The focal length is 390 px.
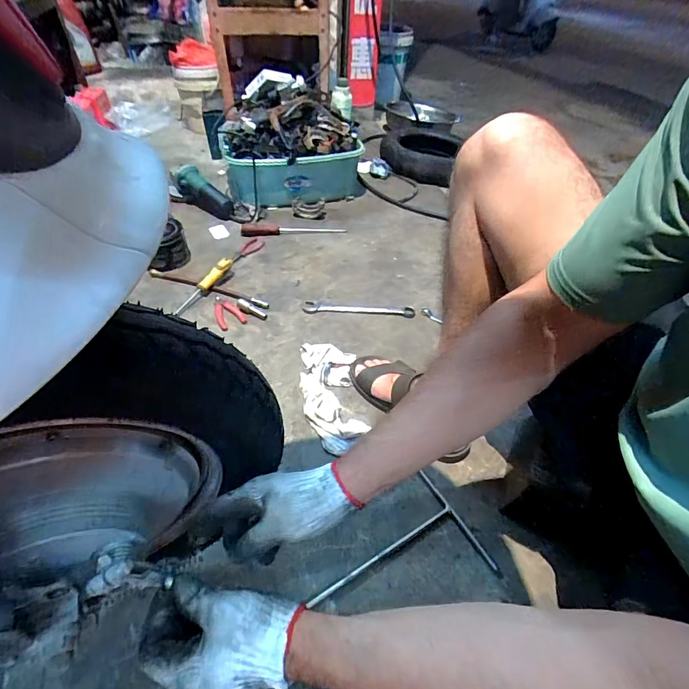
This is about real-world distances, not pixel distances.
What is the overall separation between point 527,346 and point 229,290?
77.4 centimetres

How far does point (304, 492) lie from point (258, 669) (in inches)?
4.99

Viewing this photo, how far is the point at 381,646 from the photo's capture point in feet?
0.905

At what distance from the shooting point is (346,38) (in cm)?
168.8

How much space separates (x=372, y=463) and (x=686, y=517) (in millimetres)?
225

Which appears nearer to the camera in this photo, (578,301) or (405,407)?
(578,301)

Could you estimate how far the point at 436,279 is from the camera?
1.043m

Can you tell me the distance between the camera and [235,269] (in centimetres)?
102.8

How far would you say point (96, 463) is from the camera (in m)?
0.296

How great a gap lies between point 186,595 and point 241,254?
0.892 metres

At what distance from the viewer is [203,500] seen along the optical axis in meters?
0.419

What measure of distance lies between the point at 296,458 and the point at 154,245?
546mm

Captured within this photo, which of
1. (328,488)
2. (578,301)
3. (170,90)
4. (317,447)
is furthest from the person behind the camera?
(170,90)

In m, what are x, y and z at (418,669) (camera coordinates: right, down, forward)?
(0.049, 0.215, 0.258)

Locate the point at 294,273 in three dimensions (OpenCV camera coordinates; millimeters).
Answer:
(-134, -189, 1033)

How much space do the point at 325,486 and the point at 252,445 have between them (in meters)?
0.083

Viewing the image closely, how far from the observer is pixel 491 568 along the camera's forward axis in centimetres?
54.3

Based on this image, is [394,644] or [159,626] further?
[159,626]

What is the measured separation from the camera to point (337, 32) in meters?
1.539

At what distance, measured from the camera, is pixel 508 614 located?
27.0cm

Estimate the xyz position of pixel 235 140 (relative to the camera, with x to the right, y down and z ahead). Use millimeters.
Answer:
(-340, -638, 1214)

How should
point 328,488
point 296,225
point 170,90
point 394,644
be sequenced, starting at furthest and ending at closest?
point 170,90 → point 296,225 → point 328,488 → point 394,644

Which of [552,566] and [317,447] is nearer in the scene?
[552,566]
